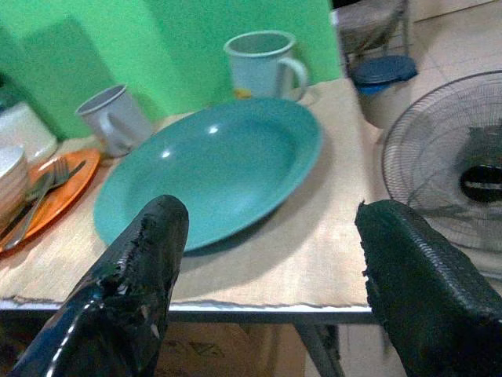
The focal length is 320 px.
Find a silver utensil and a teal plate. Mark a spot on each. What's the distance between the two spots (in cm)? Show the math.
Silver utensil: pixel (18, 236), depth ≈ 35.3 cm
Teal plate: pixel (222, 184), depth ≈ 31.4 cm
Difference across the image ≈ 24.0 cm
Depth difference = 35.3 - 31.4 = 3.9 cm
Total distance = sqrt(difference across the image^2 + depth difference^2) = sqrt(24.0^2 + 3.9^2) = 24.3 cm
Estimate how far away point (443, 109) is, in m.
0.70
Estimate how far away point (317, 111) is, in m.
0.37
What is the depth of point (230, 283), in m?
0.23
